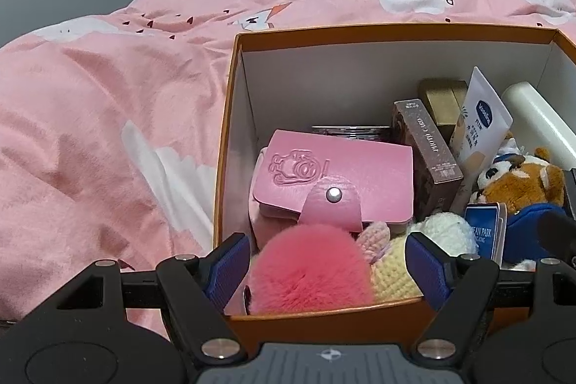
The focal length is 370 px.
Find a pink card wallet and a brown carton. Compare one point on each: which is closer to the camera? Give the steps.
Pink card wallet: pixel (333, 177), depth ≈ 23.4 cm
Brown carton: pixel (427, 141), depth ≈ 26.9 cm
Compare the depths: 23.4 < 26.9
Closer to the camera: pink card wallet
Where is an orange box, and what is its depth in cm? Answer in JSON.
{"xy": [392, 33], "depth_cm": 28.5}
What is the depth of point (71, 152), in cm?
22.1
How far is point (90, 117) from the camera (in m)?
0.264
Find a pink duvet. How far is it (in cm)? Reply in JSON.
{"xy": [57, 131], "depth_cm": 22.2}
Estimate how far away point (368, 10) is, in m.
0.587
